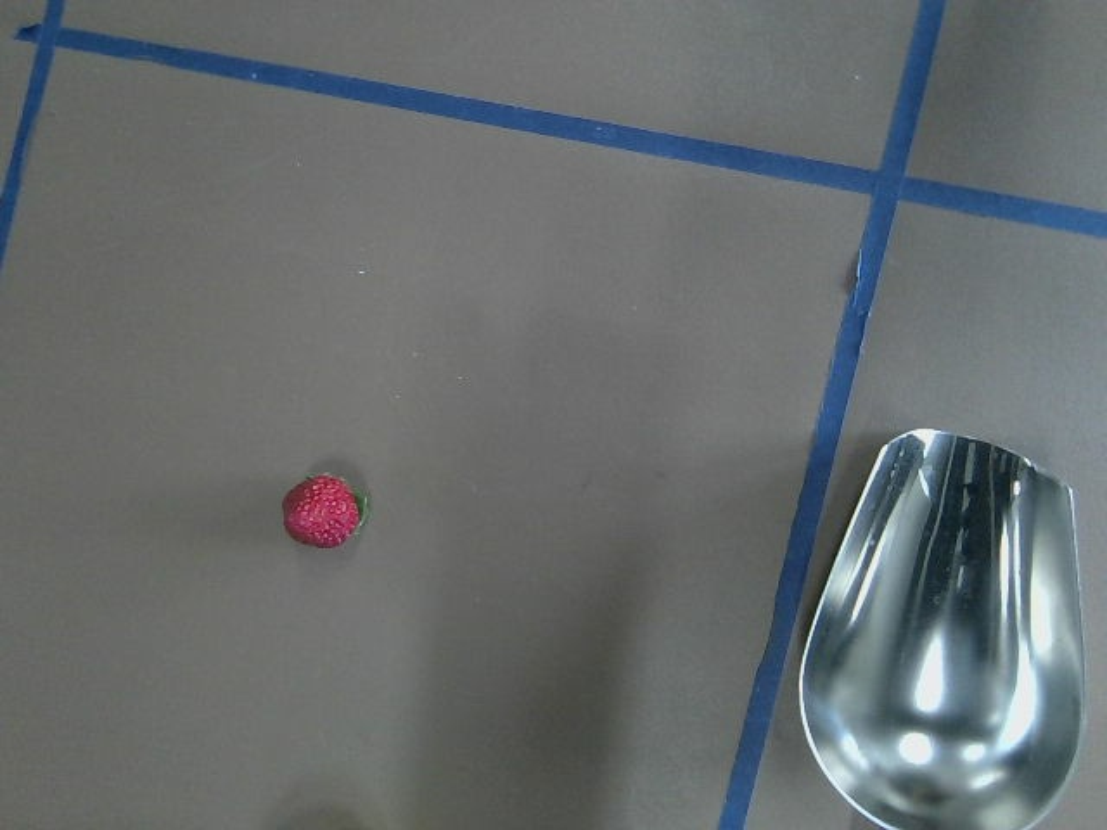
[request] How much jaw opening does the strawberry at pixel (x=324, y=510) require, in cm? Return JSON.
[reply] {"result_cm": 3.2}
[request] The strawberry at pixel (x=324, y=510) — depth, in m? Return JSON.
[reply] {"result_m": 0.339}
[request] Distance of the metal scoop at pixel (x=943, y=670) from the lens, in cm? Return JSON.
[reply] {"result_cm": 30.5}
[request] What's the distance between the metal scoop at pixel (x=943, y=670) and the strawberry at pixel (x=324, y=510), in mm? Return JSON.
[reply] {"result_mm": 255}
